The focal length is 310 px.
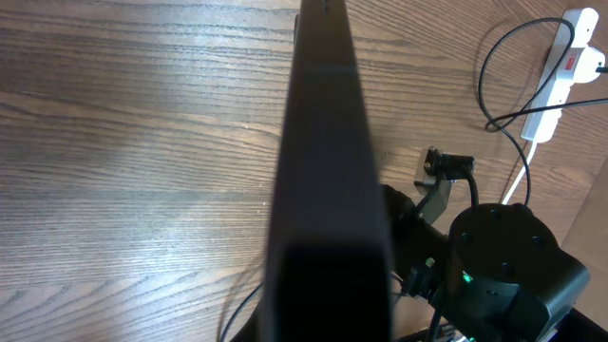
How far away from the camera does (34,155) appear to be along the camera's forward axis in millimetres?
227

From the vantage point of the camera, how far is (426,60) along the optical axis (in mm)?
373

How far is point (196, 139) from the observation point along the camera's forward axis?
27.9cm

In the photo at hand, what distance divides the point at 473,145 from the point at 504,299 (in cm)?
35.3

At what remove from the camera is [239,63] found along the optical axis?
0.897 ft

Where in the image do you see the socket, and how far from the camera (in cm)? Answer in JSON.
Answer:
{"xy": [568, 66], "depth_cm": 45.8}

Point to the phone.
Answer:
(327, 190)

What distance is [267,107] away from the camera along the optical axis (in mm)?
300

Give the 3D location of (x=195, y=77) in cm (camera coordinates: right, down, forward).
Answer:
(-9.3, -8.0, 26.0)

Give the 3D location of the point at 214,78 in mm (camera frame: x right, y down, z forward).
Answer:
(-79, -81, 268)

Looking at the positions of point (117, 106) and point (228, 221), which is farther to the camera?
point (228, 221)

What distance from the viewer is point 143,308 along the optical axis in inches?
12.32

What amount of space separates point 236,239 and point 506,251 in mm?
250

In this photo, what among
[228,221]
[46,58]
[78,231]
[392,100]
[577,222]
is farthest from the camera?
[577,222]

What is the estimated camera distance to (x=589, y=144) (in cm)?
68.5

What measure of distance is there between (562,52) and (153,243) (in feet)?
2.038

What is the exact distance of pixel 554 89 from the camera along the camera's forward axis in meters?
0.487

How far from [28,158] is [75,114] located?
0.152 feet

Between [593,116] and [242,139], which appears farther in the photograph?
[593,116]
